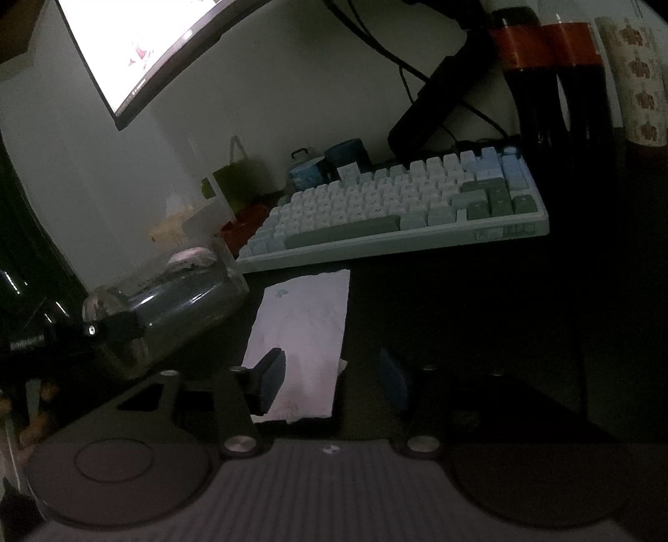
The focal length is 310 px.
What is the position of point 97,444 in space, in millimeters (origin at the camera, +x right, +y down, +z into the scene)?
(-48, 35, 44)

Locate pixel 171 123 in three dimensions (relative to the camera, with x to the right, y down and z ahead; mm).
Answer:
(-391, -382, 634)

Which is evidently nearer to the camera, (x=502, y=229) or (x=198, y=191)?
(x=502, y=229)

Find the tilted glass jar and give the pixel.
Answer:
[175, 300]

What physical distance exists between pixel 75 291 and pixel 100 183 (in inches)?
18.61

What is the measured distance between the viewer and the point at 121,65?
0.268 metres

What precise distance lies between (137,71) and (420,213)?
1.235 feet

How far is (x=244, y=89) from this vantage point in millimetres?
523

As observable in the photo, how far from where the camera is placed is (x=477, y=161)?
0.899 feet

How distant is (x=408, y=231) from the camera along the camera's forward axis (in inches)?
9.55

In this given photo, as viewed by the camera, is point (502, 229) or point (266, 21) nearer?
point (502, 229)

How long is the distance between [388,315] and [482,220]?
10.2 cm

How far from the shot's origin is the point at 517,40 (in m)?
0.199

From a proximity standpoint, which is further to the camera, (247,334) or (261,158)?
(261,158)

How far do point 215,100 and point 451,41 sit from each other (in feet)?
1.577

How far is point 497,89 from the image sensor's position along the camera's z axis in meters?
0.352

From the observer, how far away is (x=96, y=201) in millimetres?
961

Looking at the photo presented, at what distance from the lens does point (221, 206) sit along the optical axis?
45.0 centimetres
